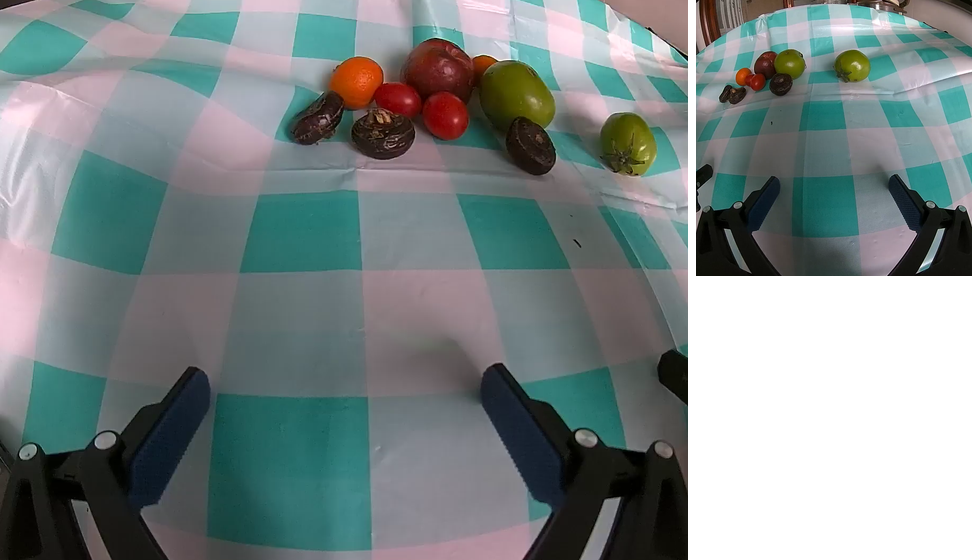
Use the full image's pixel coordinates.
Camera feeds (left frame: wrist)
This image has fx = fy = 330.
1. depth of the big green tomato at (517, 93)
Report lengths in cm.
Depth: 18.4 cm.
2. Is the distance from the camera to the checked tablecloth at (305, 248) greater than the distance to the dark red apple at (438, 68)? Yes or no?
No
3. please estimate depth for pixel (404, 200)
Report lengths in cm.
I'd estimate 17.2 cm.
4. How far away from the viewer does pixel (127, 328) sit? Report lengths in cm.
12.6 cm.
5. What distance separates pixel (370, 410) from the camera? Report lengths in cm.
About 10.9 cm from the camera.
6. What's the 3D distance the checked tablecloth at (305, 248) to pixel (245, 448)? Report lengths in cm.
They're about 9.2 cm apart.
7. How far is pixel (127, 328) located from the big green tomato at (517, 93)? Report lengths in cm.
Close to 27.8 cm.
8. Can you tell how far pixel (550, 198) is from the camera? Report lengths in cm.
Roughly 17.8 cm.
